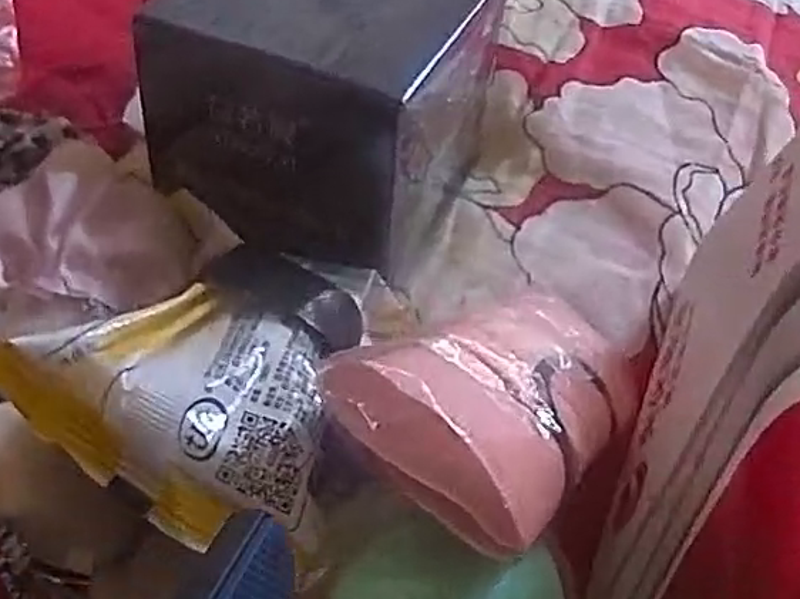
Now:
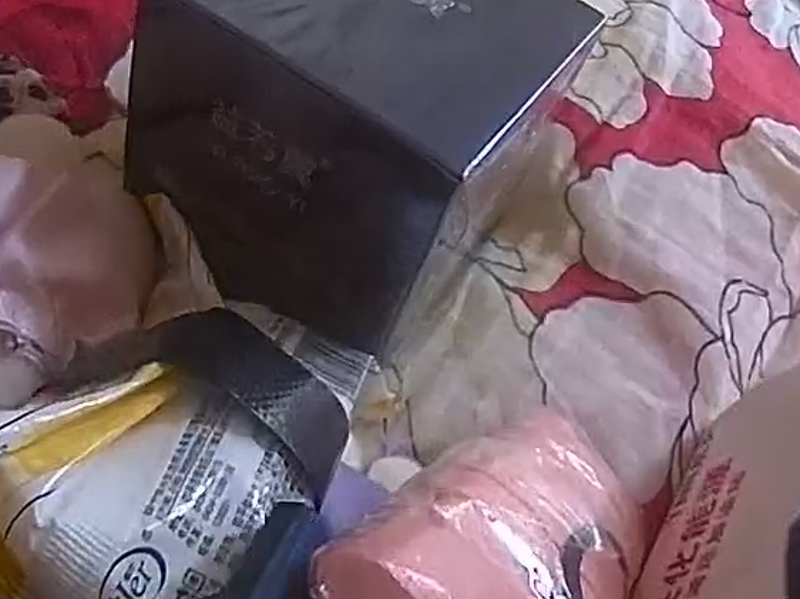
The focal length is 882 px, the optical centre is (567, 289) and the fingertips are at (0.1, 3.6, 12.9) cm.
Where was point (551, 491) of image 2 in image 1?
[524, 332]
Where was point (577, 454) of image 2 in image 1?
[553, 313]
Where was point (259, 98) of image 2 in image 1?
[241, 89]
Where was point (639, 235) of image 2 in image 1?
[593, 143]
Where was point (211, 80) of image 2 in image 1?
[203, 84]
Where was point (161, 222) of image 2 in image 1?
[189, 214]
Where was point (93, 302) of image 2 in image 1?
[146, 270]
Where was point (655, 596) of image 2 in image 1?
[644, 421]
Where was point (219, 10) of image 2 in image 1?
[190, 24]
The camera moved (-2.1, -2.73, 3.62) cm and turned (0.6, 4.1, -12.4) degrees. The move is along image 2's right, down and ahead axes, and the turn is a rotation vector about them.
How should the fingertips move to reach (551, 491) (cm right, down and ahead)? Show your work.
Same point in image 1: (524, 332)
Lens distortion: small
With the camera's turn undone = (524, 332) rotated by (-0.6, -4.1, 12.4) degrees = (452, 324)
Disparity in y = 324 - 491 = -167 px
Pixels from centre = 324 - 289 = 35 px
Depth = (focal length * move down - pixels from centre * move ahead) / disparity = (882 * (-2.73) - 35 * 3.62) / (-167) = (-2407.86 - 126.7) / (-167) = -2534.56 / (-167) = 15.2 cm
Right of the camera = (x - centre x) * depth / focal length = (551 - 567) * 15.2 / 882 = -0.3 cm
Down from the camera = (y - centre y) * depth / focal length = (491 - 289) * 15.2 / 882 = 3.5 cm
Offset = (right, down, depth) - fingertips = (-0.3, 3.5, 15.2) - (0.1, 3.6, 12.9) = (-0.4, -0.1, 2.3) cm
Between the fingers? no
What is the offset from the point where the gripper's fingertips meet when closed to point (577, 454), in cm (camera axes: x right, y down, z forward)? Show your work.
Same point in image 1: (553, 313)
Lens distortion: small
With the camera's turn undone = (553, 313) rotated by (-0.6, -4.1, 12.4) degrees = (484, 312)
Disparity in y = 312 - 454 = -142 px
Pixels from centre = 312 - 289 = 23 px
Depth = (focal length * move down - pixels from centre * move ahead) / disparity = (882 * (-2.73) - 23 * 3.62) / (-142) = (-2407.86 - 83.26) / (-142) = -2491.12 / (-142) = 17.5 cm
Right of the camera = (x - centre x) * depth / focal length = (577 - 567) * 17.5 / 882 = 0.2 cm
Down from the camera = (y - centre y) * depth / focal length = (454 - 289) * 17.5 / 882 = 3.3 cm
Offset = (right, down, depth) - fingertips = (0.2, 3.3, 17.5) - (0.1, 3.6, 12.9) = (0.1, -0.3, 4.6) cm
Between the fingers? no
